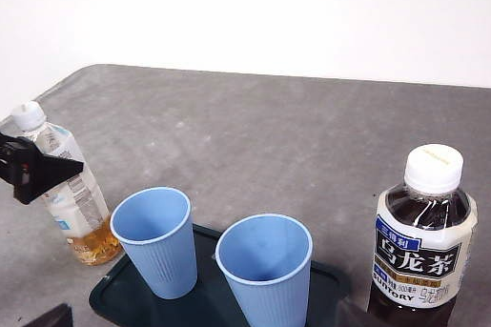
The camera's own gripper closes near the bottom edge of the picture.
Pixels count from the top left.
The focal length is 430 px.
The gripper needs to line up with the dark bottle; what side-to-side move does that take? (in millimetres) Roughly is fine. Write numbers in words. -> one hundred thirty-seven millimetres to the right
Is the white ribbed cap at column 435, row 166 less than 500 millimetres from where the fingers end? True or false? -> true
What forward advance puts the fingertips level with the dark bottle? (in millimetres) Roughly is fine. Write numbers in words. -> one hundred forty-four millimetres
